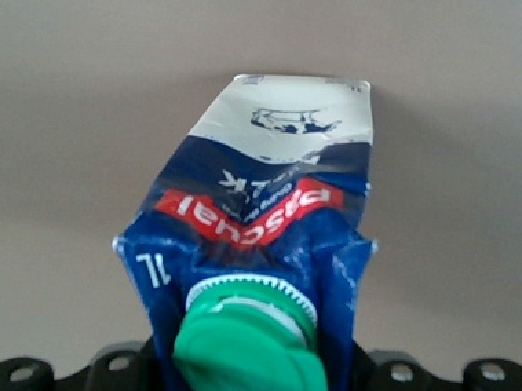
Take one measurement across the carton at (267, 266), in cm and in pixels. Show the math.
Actual size ≈ 6.0 cm
Endpoints: (124, 266), (365, 266)
Apparent size = 365 - 124 = 241 px
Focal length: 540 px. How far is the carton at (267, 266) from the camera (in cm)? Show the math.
Distance = focal length * actual size / apparent size = 540 * 6.0 / 241 = 13.4 cm
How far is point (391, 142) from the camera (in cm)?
31.9
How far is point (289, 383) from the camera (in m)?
0.117
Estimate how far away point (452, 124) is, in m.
0.315
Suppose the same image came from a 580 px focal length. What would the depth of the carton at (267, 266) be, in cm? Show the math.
Distance = focal length * actual size / apparent size = 580 * 6.0 / 241 = 14.4 cm
